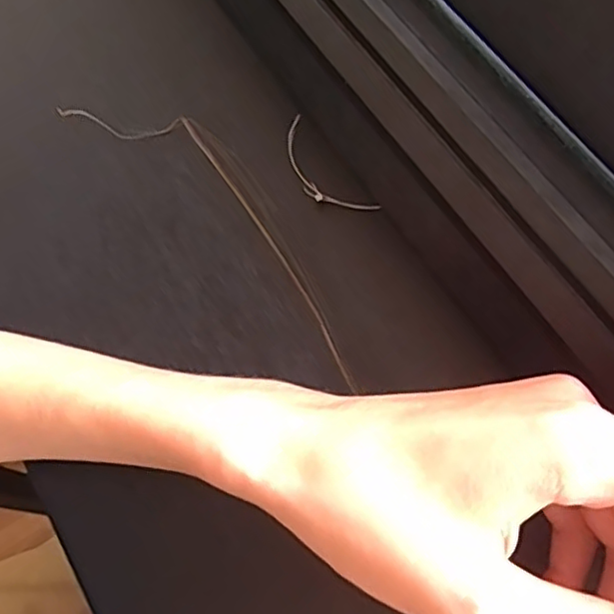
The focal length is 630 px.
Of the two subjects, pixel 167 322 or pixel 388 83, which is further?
pixel 167 322

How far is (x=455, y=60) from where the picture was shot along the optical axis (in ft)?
0.767

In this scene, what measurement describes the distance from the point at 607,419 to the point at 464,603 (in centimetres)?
5.7

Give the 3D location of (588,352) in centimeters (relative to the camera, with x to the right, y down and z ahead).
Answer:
(9.6, 1.6, 20.9)

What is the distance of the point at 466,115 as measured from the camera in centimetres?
21.9

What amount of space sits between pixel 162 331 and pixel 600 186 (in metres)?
0.195

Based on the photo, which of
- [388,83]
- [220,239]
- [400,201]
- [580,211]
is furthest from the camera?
[220,239]

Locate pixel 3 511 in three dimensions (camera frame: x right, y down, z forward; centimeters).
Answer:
(-34.8, 23.5, 75.0)

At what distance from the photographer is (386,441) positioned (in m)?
0.176

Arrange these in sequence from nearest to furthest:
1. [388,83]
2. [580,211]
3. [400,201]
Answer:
[580,211] < [388,83] < [400,201]

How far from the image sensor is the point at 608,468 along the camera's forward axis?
0.149 metres

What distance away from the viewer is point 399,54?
233 millimetres

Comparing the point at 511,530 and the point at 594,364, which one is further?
the point at 594,364

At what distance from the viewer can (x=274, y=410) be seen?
0.638ft

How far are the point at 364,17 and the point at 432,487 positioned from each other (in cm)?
17.9

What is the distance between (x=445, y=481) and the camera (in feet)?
0.527

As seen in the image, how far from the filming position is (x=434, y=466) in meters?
0.163

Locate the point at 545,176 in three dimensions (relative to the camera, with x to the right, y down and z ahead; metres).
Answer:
(0.080, -0.044, 0.207)

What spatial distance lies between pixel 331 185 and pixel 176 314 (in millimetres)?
94

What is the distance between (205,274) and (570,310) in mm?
164

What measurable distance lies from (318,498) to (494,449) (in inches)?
1.92

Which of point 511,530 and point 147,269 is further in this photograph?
point 147,269

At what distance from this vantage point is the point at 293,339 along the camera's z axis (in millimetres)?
278
